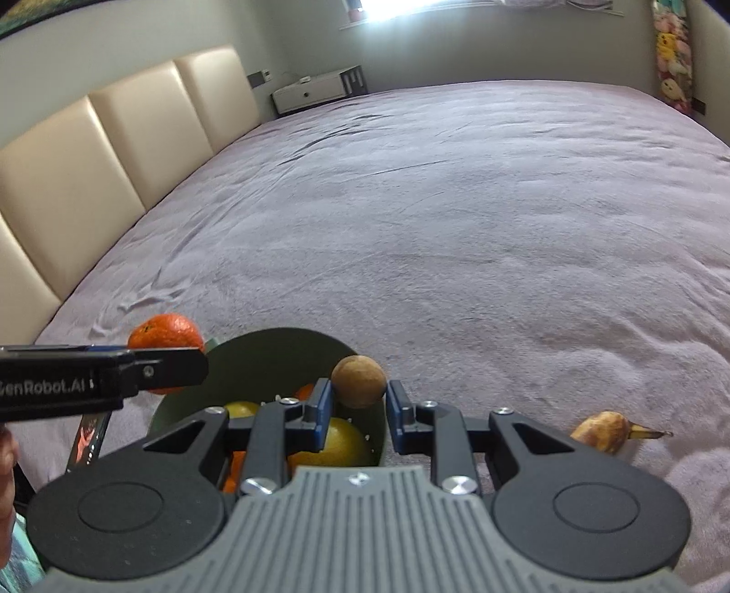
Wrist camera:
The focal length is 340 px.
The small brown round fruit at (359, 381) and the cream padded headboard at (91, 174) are 119.2 cm apart.
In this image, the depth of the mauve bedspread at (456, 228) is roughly 44.5 cm.
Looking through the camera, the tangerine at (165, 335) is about 15.6 cm away.
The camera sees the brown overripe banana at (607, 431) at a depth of 18.4 cm.
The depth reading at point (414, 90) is 124.6 cm.
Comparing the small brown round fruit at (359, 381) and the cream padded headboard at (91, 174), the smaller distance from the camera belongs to the small brown round fruit.
